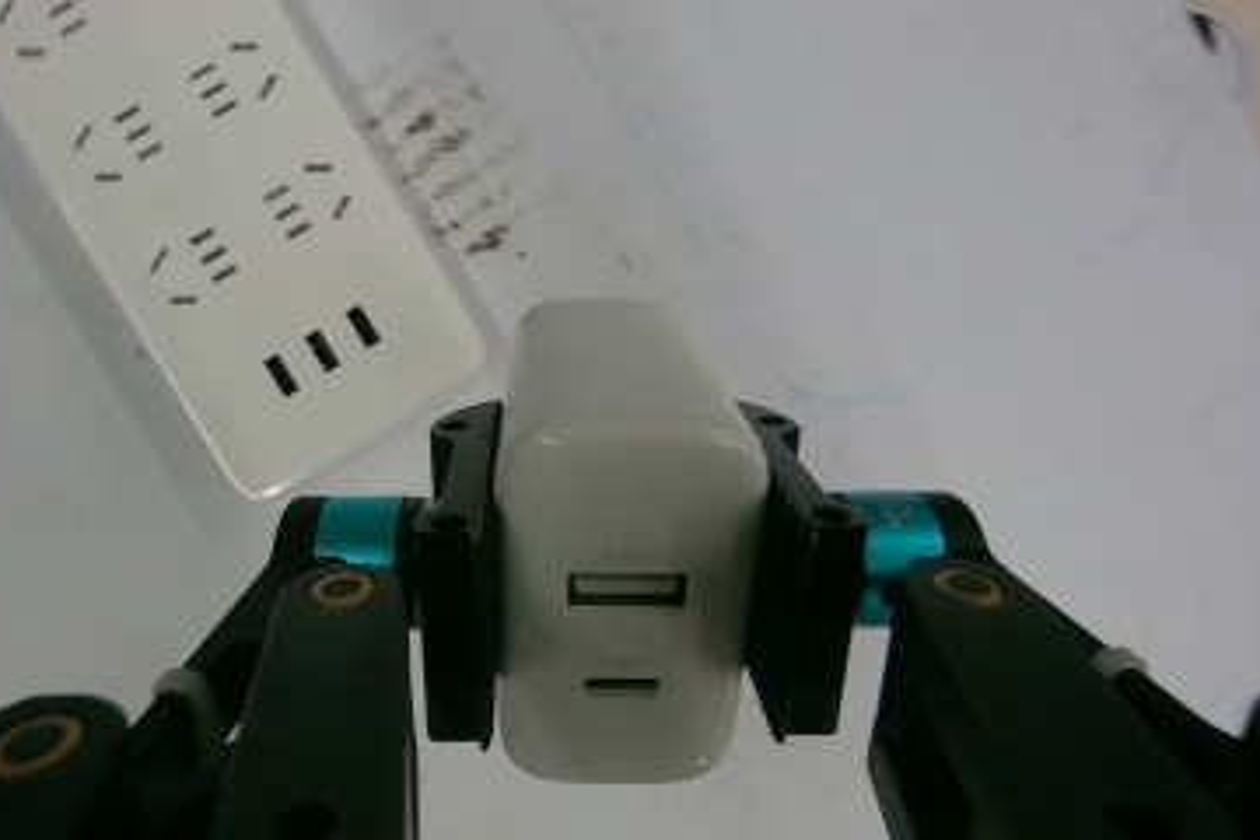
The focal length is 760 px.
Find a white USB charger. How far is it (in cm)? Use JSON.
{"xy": [631, 561], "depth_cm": 8.7}
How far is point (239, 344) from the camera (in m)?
0.22
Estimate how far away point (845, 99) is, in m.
0.27
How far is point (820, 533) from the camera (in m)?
0.08
